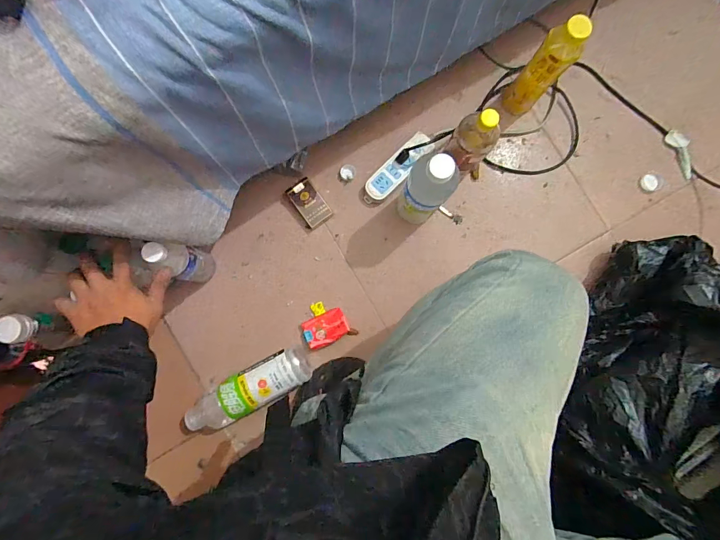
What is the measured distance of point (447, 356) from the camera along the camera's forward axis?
0.413 m

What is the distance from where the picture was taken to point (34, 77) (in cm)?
32.6

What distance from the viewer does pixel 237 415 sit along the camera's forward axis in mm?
673

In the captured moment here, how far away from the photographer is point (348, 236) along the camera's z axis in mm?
761

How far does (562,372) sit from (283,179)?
1.873 ft

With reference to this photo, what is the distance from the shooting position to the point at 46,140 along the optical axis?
1.118ft

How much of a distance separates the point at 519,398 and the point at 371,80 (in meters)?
0.496

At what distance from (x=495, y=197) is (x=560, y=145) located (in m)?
0.165

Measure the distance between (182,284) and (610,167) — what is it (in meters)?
0.887

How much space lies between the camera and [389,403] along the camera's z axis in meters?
0.418

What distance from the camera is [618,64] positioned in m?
0.784

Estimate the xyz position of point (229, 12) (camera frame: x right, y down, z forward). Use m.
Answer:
(-0.122, -0.240, 0.345)

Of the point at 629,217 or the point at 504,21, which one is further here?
the point at 629,217

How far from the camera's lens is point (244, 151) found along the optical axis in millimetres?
532

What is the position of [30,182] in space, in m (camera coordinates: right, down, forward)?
(-0.317, -0.084, 0.353)

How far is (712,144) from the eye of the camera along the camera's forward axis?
72.8 centimetres

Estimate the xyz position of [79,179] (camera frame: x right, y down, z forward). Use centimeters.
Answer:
(-29.6, -9.5, 38.7)

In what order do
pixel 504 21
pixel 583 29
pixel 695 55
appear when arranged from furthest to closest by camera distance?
pixel 695 55 > pixel 504 21 > pixel 583 29

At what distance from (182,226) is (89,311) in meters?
0.170

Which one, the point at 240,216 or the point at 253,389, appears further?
the point at 240,216

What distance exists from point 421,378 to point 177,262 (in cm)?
41.4

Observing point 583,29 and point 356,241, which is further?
point 356,241

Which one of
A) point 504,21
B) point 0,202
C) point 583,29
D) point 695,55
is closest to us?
point 0,202
